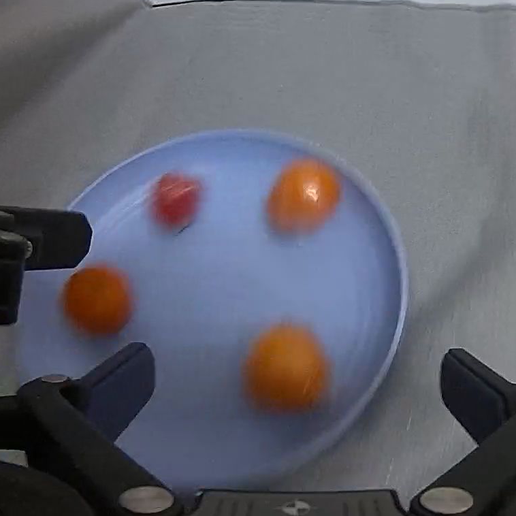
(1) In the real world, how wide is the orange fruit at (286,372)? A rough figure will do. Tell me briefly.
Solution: The breadth of the orange fruit at (286,372) is about 4 cm.
